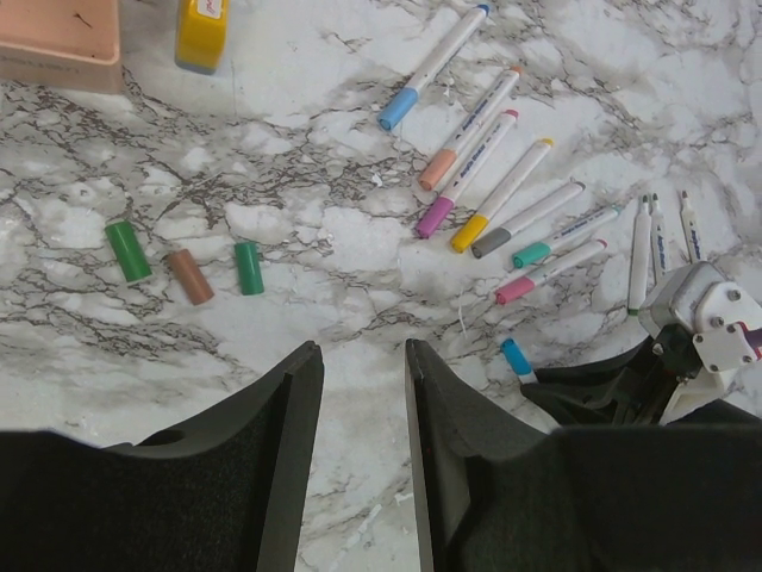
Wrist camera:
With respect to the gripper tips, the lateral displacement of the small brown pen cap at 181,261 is 101 mm left.
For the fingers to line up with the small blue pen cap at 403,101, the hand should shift 21 mm right.
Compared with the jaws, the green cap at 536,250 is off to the right.
